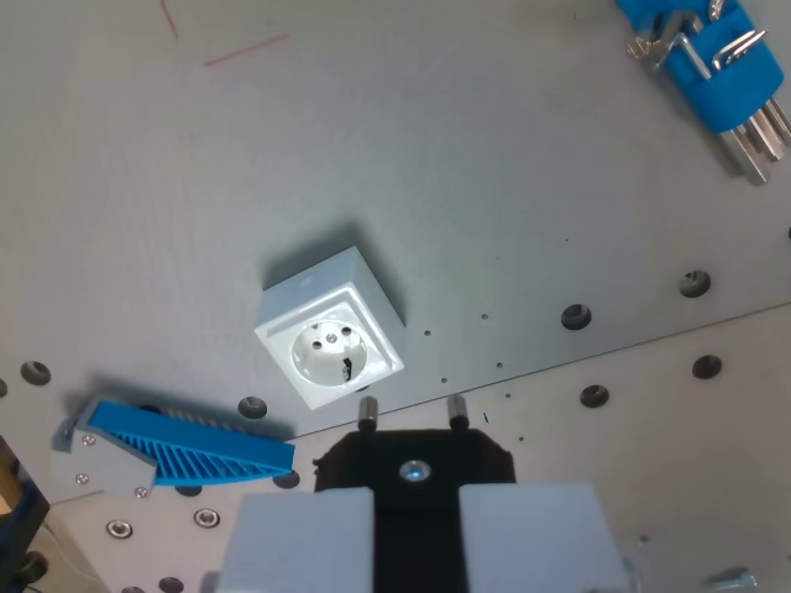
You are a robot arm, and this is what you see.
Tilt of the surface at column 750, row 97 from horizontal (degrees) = 2
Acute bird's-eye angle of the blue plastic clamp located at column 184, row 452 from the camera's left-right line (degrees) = 17
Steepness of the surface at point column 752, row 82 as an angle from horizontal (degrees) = 5
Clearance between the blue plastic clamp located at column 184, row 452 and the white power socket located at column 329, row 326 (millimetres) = 63
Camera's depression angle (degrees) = 62
